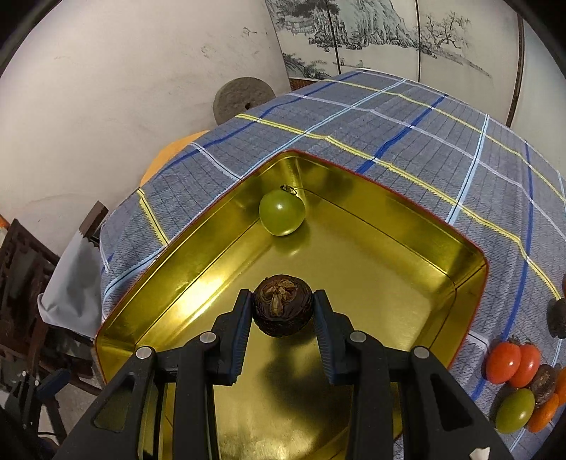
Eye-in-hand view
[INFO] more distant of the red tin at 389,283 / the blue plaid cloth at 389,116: blue plaid cloth
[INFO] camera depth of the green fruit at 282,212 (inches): 6.3
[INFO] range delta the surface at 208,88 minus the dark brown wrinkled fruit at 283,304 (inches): 40.3
